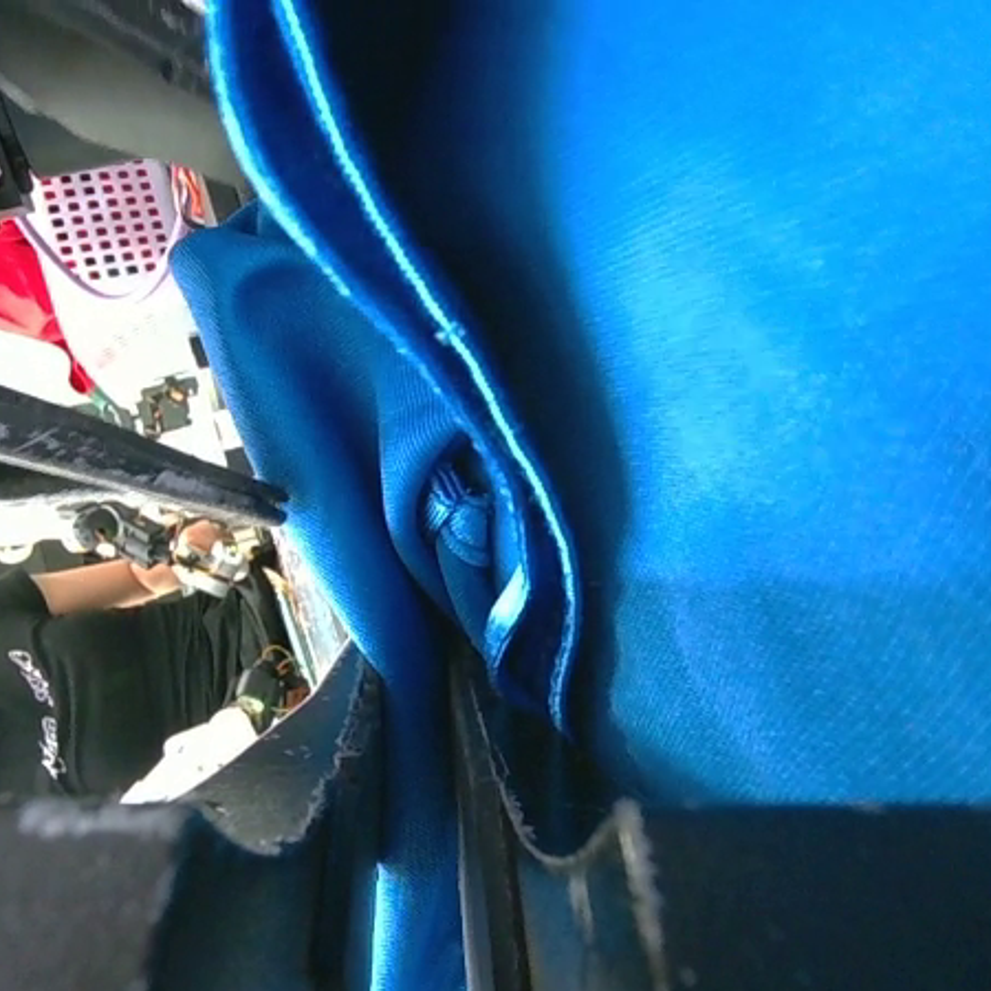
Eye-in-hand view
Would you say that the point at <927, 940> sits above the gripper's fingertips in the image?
no

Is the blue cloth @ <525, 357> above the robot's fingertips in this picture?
yes

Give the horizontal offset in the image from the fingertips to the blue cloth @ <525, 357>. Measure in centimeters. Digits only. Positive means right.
1.2

